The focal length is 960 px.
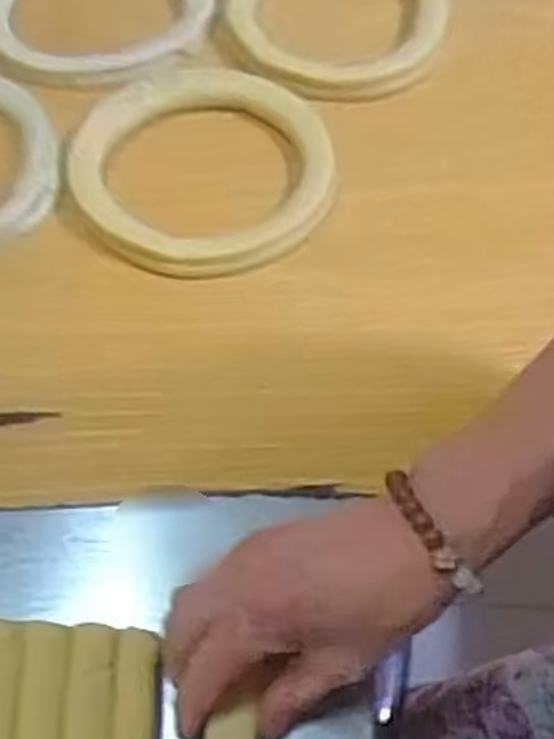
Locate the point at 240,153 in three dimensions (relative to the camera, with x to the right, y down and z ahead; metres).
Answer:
(-0.022, -0.131, 0.619)

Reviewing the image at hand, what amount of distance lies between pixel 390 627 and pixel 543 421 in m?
0.099

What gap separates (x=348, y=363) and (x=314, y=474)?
0.238ft

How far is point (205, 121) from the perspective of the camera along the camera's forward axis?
0.637 meters

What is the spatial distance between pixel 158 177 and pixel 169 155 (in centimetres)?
2.1

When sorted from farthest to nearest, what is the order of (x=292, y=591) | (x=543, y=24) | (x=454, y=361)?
(x=543, y=24) → (x=454, y=361) → (x=292, y=591)

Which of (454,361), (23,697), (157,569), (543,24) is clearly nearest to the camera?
(23,697)

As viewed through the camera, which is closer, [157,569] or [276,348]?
[157,569]

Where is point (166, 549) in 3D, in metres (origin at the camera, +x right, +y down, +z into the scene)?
(-0.055, 0.089, 0.470)

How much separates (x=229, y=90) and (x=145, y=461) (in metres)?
0.271

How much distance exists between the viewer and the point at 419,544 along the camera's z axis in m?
0.367

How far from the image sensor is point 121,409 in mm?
512

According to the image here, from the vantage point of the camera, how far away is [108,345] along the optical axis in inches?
21.18

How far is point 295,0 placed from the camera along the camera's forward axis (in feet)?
2.343

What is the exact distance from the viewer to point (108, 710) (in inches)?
15.99

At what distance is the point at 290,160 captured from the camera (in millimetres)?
611

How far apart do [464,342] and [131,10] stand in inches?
14.71

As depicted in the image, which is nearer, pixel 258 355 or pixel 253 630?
pixel 253 630

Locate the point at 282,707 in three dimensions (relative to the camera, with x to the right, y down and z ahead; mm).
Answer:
(2, 145, 398)

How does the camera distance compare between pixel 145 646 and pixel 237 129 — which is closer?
pixel 145 646

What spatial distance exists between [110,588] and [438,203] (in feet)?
1.013

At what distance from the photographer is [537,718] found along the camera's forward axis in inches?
18.09

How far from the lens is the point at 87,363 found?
53.1 cm
